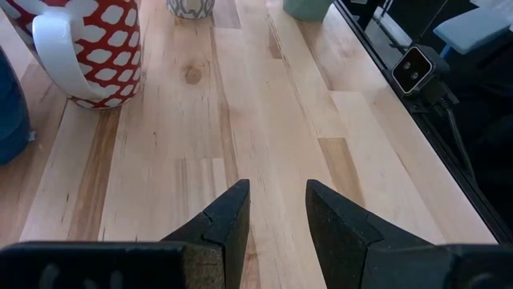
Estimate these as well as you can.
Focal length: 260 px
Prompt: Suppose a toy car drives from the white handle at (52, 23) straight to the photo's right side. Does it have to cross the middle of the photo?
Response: yes

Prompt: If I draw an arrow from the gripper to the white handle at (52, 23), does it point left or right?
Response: left

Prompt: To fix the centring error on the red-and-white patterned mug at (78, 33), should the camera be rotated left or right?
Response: left

